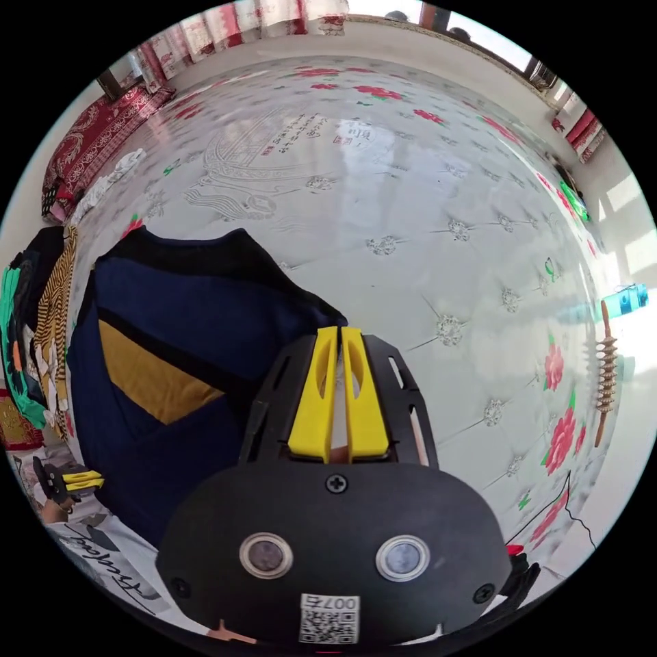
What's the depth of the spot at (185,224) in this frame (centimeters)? Approximately 24.2 cm
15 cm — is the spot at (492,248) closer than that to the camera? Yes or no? No
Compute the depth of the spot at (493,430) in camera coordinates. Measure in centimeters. Approximately 19.3 cm
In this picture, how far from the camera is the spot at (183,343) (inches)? Approximately 8.3 in
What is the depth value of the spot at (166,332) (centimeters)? Approximately 21.3 cm
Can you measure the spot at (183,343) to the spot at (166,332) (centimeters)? Approximately 3.9 cm
